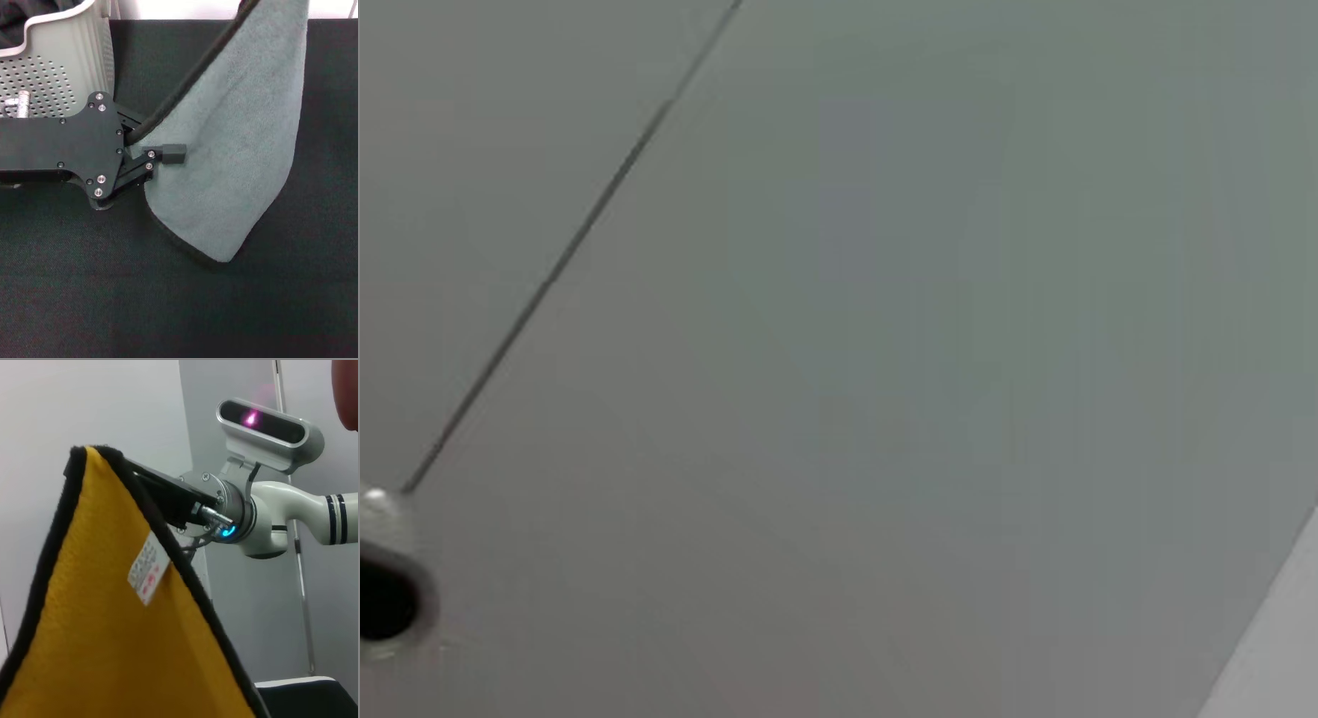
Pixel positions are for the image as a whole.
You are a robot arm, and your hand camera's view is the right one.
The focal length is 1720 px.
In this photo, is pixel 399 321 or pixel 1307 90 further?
pixel 1307 90

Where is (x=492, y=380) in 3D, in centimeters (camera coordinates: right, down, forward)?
(-13.9, 0.8, 72.1)

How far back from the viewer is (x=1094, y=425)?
828mm

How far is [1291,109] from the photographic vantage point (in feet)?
2.761

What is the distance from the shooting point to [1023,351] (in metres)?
0.807

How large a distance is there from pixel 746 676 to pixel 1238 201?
12.87 inches

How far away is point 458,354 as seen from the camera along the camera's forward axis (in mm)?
714

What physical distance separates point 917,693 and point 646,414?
0.619 feet

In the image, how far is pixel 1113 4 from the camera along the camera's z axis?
79.6cm

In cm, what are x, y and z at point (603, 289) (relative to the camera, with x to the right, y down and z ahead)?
(-9.7, -2.9, 73.2)

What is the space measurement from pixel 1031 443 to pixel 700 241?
189 millimetres

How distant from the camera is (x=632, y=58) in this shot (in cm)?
72.2

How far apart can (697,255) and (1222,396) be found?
0.923 feet

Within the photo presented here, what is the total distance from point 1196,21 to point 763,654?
14.11 inches

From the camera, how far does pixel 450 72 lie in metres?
0.698

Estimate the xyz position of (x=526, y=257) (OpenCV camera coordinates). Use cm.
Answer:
(-12.6, -4.2, 71.9)

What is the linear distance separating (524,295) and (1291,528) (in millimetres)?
409

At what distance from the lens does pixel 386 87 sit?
2.267ft

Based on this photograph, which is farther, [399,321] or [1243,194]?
[1243,194]

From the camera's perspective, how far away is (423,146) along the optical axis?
69.9 cm
